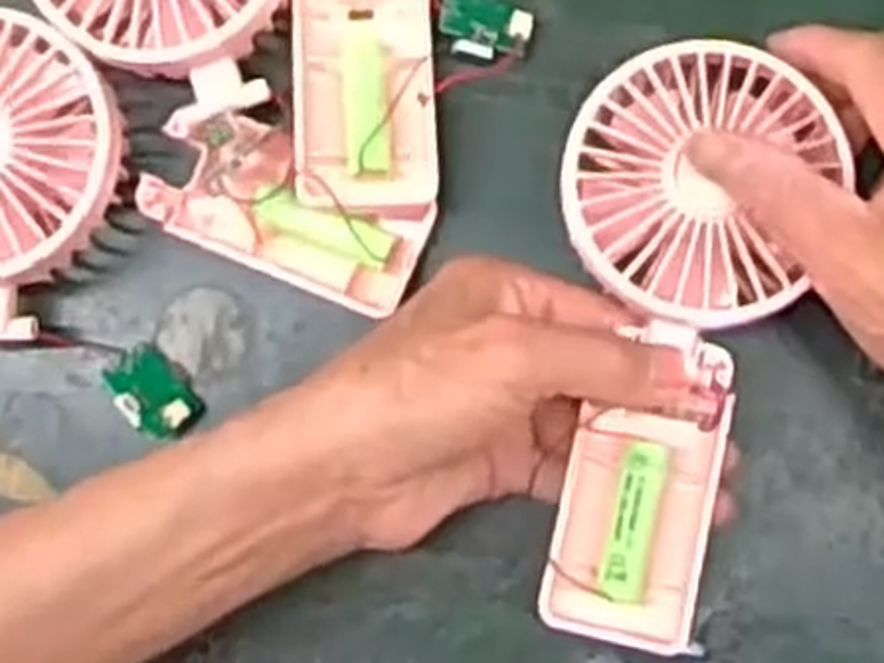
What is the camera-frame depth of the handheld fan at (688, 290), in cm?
44.8
